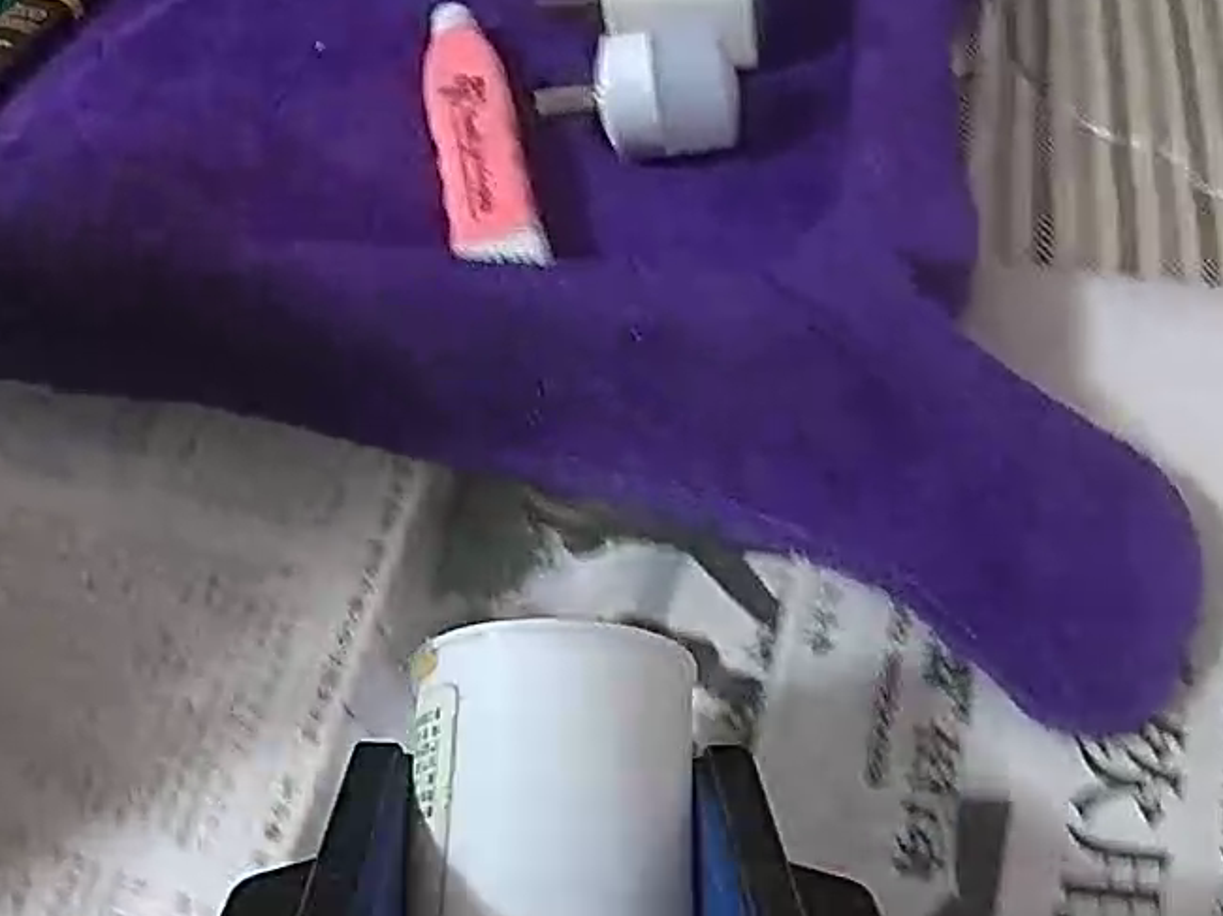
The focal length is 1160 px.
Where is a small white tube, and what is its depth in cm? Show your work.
Position in the image: (552, 738)
Edges: (416, 788), (689, 790)
Apparent size = √((689 - 416)² + (790 - 788)²) = 273 px
Physical size ≈ 2.6 cm
Distance = focal length × physical size / apparent size = 1160 × 2.6 / 273 = 11.0 cm
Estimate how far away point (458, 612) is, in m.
0.172
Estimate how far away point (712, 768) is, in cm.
11.2
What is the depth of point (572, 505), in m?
0.177
